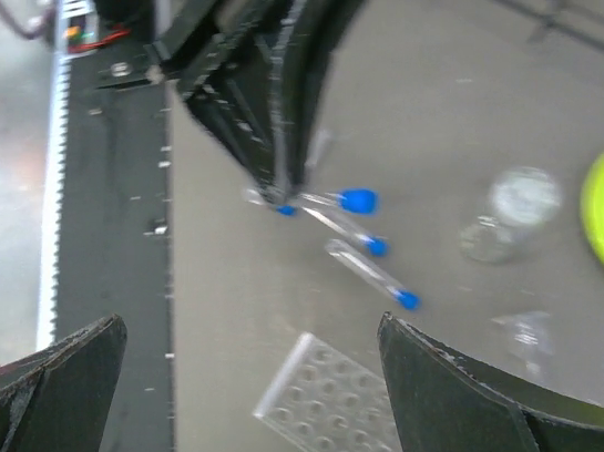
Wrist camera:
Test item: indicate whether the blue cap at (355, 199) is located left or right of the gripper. right
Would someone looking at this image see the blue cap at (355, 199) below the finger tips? no
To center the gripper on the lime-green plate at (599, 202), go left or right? right
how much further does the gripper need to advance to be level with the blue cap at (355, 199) approximately 88 mm
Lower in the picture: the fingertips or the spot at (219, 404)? the spot at (219, 404)
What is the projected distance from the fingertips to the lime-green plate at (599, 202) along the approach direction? approximately 178 mm
